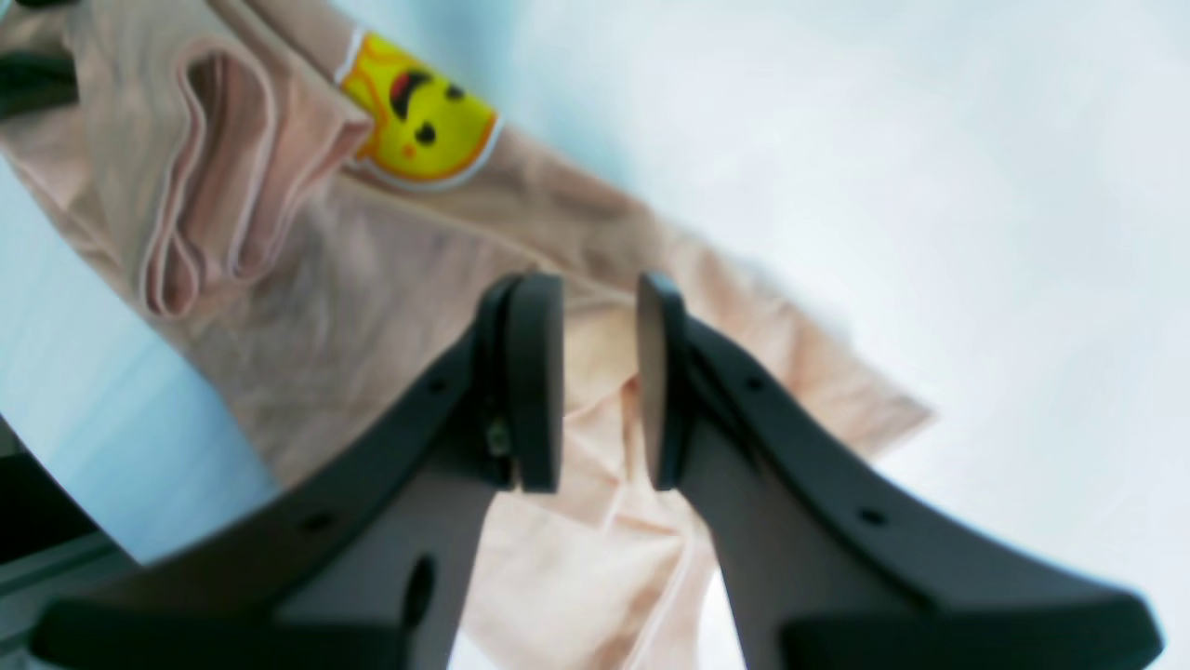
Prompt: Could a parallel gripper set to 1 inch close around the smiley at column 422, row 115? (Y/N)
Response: N

